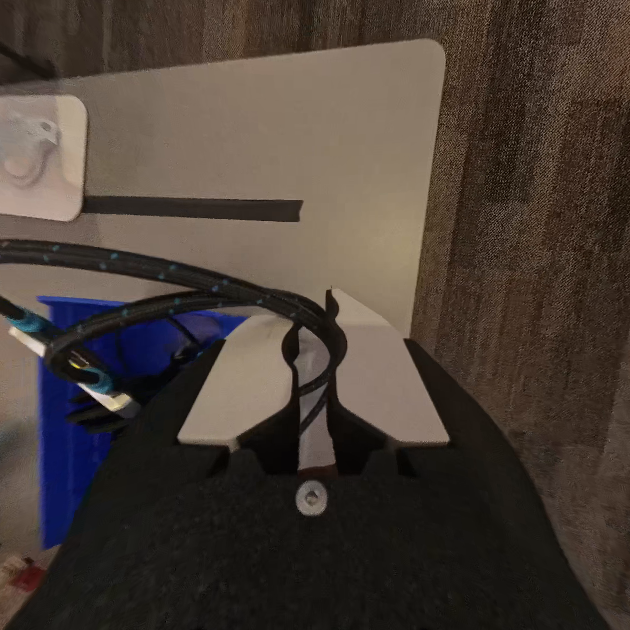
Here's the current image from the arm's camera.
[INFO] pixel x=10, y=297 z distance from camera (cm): 42
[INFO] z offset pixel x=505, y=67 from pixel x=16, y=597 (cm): 34
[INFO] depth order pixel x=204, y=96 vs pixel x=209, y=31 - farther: pixel x=209, y=31
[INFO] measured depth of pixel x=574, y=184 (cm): 78
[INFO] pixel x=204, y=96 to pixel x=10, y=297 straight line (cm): 44
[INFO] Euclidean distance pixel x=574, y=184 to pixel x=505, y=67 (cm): 41
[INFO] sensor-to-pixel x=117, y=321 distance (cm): 9
